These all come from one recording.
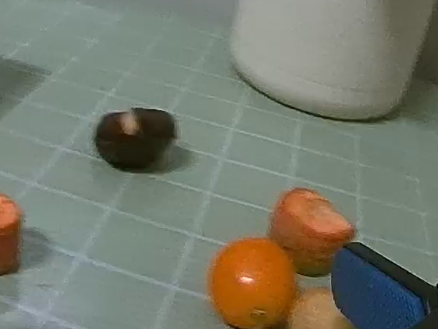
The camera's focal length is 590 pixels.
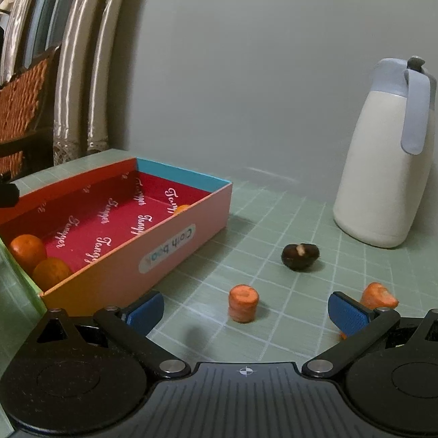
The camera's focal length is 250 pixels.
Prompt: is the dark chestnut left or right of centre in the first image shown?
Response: Left

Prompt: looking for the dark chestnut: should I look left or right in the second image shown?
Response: Right

